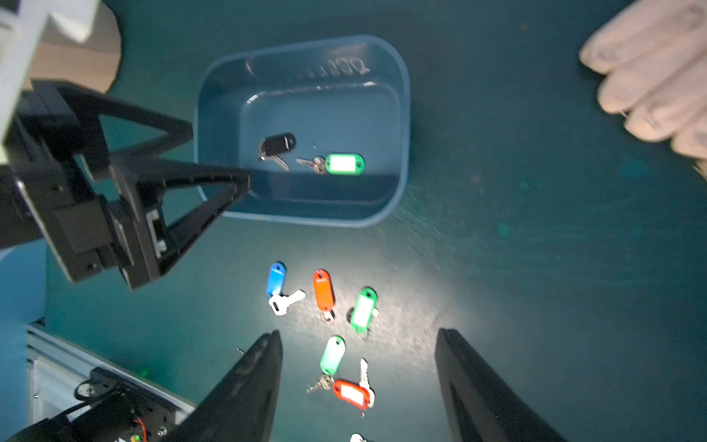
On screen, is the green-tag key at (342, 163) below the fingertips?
No.
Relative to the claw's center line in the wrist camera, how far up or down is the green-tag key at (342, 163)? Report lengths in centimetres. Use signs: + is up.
0.4
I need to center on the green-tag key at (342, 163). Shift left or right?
left
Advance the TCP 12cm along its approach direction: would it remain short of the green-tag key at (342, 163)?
Yes.
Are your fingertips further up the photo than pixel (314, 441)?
Yes.
